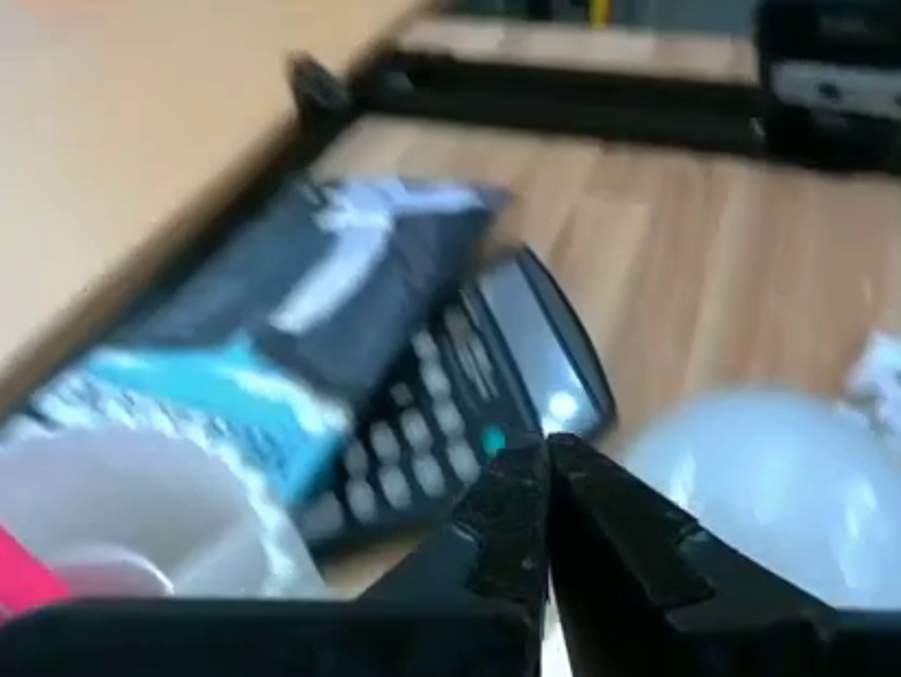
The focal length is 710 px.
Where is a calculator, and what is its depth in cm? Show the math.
Position in the image: (499, 379)
Edges: (340, 457), (582, 328)
Apparent span = √((582 − 340)² + (457 − 328)²) = 274 px
True span ≈ 11.0 cm
Depth = focal length × true span ÷ apparent span = 710 × 11.0 ÷ 274 = 28.5 cm
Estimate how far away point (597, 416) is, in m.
0.26
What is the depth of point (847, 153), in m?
0.20
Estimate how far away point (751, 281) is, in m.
0.36
